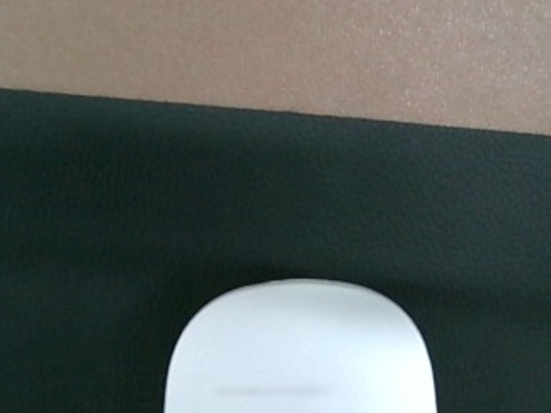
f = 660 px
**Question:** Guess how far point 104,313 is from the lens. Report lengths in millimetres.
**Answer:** 172 millimetres.

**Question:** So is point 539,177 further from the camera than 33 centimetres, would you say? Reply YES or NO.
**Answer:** NO.

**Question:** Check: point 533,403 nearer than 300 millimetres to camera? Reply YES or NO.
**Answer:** YES.

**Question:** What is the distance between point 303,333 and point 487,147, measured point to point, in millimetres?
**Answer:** 66 millimetres.

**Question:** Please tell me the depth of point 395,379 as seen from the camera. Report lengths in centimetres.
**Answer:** 13.9 centimetres.

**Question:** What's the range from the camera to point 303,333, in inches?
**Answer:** 5.6 inches.

